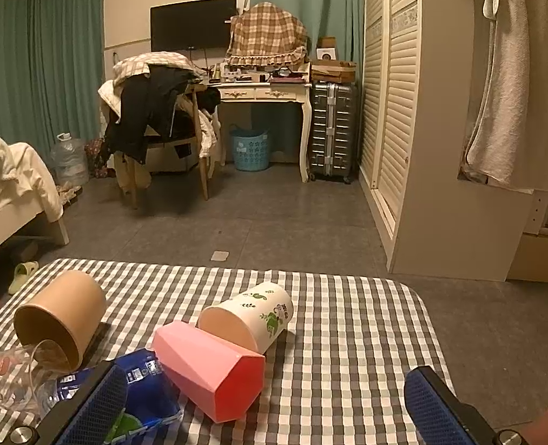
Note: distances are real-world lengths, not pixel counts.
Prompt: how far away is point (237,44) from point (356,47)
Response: 890 millimeters

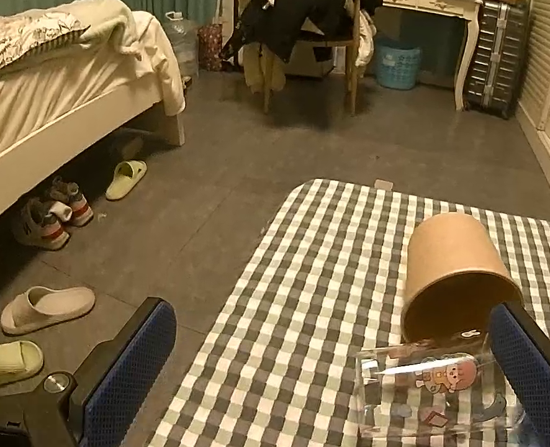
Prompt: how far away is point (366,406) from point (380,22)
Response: 2597 millimeters

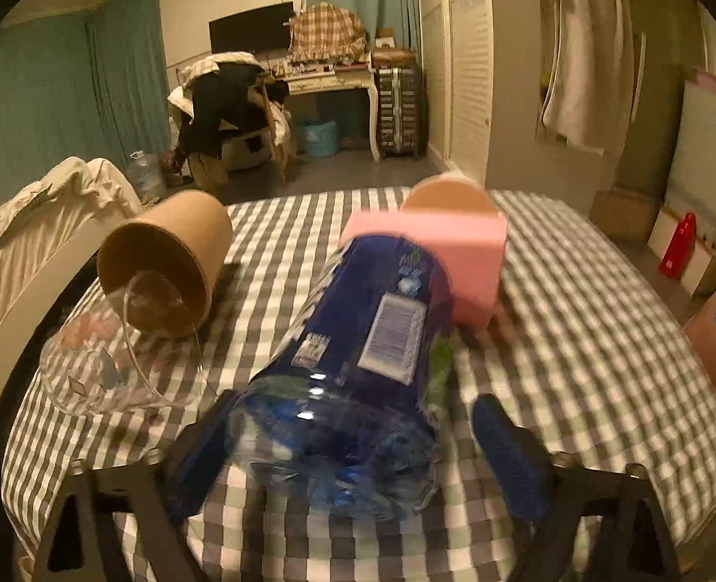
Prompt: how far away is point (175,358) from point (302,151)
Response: 2515 millimeters

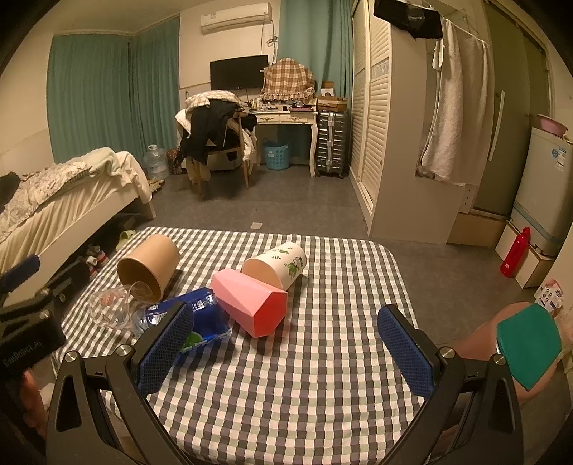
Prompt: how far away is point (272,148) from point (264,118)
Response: 395 millimeters

